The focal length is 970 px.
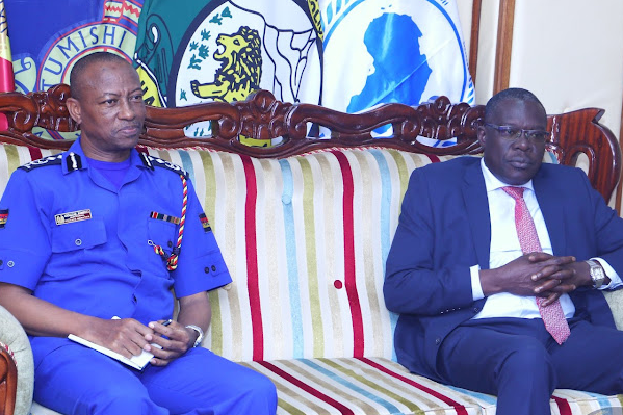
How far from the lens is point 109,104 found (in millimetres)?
2473

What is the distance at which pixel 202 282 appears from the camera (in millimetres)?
2557

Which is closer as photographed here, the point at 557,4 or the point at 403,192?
the point at 403,192

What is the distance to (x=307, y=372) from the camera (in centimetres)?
264

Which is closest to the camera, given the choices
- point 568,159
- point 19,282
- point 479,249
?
point 19,282

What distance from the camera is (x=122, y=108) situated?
2.47 m

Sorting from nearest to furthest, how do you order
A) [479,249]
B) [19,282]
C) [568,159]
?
[19,282] < [479,249] < [568,159]

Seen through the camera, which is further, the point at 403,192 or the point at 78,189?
the point at 403,192

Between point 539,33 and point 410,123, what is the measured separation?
730 millimetres

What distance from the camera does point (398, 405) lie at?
2.38 meters

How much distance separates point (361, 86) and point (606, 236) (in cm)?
103

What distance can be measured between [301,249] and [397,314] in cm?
36

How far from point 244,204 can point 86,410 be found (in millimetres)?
931

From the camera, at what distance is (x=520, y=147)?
277 centimetres

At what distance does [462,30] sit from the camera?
3.64 m

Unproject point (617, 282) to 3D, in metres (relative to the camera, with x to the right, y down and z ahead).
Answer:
(0.90, 0.22, 2.83)

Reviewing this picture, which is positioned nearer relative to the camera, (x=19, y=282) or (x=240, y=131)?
(x=19, y=282)

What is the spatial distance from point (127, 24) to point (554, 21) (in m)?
1.54

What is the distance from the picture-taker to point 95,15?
127 inches

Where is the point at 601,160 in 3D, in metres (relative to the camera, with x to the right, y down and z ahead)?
(0.99, -0.16, 3.26)

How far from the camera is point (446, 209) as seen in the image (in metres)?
2.81

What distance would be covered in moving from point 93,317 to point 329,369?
2.31 feet

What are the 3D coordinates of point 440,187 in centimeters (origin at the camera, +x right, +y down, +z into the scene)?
(38, -6, 284)
